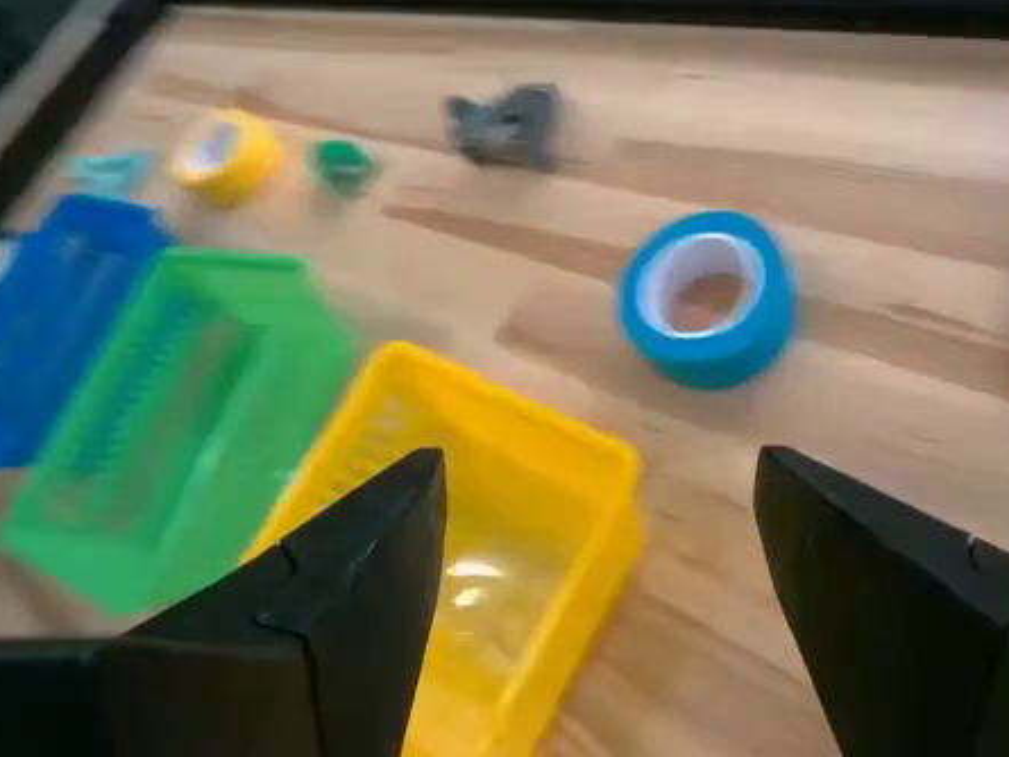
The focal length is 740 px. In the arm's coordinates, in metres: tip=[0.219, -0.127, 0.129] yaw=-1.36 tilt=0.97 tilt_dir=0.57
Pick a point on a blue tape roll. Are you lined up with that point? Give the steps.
Blue tape roll: pixel (717, 243)
Where the gripper would land if lowered vertically: (794, 624)
Offset right in the image ≈ -0.002 m
Offset up in the image ≈ 0.129 m
Image right, in the arm's axes = (cos(yaw), sin(yaw)) = (cos(-1.36), sin(-1.36)) = (0.209, -0.978)
Image up, in the arm's axes = (-sin(yaw), cos(yaw)) = (0.978, 0.209)
Move = offset right * image right + offset up * image up = -0.002 * (0.209, -0.978) + 0.129 * (0.978, 0.209) = (0.126, 0.029) m
Goal = tip + move = (0.219, -0.127) + (0.126, 0.029) = (0.345, -0.098) m
Distance to move = sqrt(0.126^2 + 0.029^2) = 0.129 m
Lined up (within 0.02 m)? 0.129 >= 0.02, so no
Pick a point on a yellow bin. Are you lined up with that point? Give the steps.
Yellow bin: pixel (545, 526)
Where the gripper would land if lowered vertically: (794, 624)
Offset right in the image ≈ -0.083 m
Offset up in the image ≈ 0.041 m
Image right, in the arm's axes = (cos(yaw), sin(yaw)) = (cos(-1.36), sin(-1.36)) = (0.209, -0.978)
Image up, in the arm's axes = (-sin(yaw), cos(yaw)) = (0.978, 0.209)
Move = offset right * image right + offset up * image up = -0.083 * (0.209, -0.978) + 0.041 * (0.978, 0.209) = (0.023, 0.090) m
Goal = tip + move = (0.219, -0.127) + (0.023, 0.090) = (0.242, -0.037) m
Distance to move = sqrt(0.023^2 + 0.090^2) = 0.093 m
Lined up (within 0.02 m)? 0.093 >= 0.02, so no
